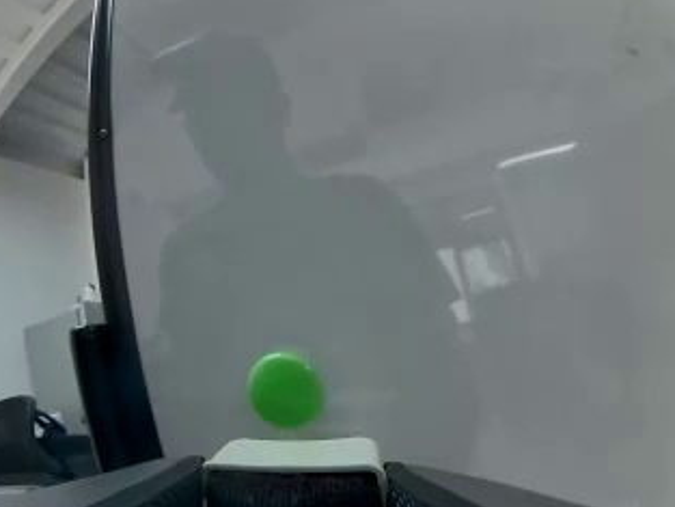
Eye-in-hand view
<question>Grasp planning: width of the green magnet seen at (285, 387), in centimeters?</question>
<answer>Best guess: 3.1 centimeters.</answer>
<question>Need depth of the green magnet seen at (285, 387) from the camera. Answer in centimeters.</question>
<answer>13.2 centimeters.</answer>
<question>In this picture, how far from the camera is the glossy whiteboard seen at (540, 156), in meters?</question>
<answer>Somewhere near 0.106 meters.</answer>
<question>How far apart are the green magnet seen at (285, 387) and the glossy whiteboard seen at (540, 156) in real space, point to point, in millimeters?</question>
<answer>About 140 millimeters, straight-line.</answer>
